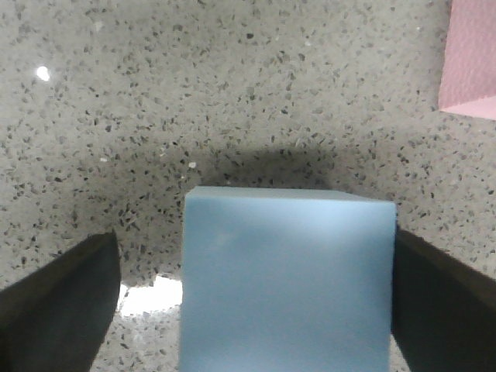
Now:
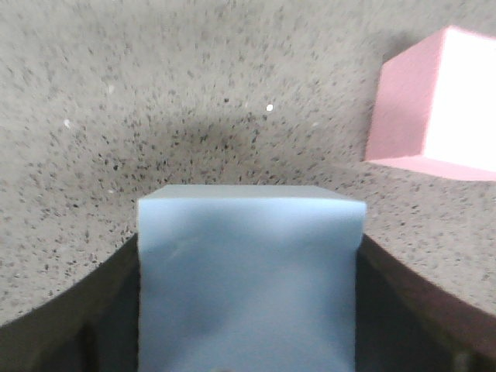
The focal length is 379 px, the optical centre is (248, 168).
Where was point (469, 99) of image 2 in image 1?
out of view
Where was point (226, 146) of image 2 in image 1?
[253, 97]
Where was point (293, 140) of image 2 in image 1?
[340, 86]
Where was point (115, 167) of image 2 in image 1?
[109, 129]
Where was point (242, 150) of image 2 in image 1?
[274, 102]
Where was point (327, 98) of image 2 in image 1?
[384, 27]
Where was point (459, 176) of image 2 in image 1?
out of view
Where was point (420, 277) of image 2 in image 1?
on the gripper
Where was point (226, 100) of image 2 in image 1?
[251, 35]
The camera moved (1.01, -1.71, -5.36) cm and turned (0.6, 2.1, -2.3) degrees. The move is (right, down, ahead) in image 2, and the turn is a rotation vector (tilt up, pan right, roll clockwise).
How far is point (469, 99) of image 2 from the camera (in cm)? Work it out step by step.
Same point in image 1: out of view, so can't triangulate
Estimated depth: about 17.6 cm
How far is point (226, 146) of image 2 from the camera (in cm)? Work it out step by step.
Same point in image 1: (253, 97)
Lens distortion: small
With the camera's turn undone = (253, 97) rotated by (-0.6, -2.1, 2.3) degrees = (242, 101)
Parallax in y = 101 - 146 = -45 px
Pixels from centre = 101 - 168 = -67 px
Depth = (focal length * move down - pixels from centre * move ahead) / parallax = (379 * (-1.71) - (-67) * (-5.36)) / (-45) = (-648.09 - 359.12) / (-45) = -1007.21 / (-45) = 22.4 cm
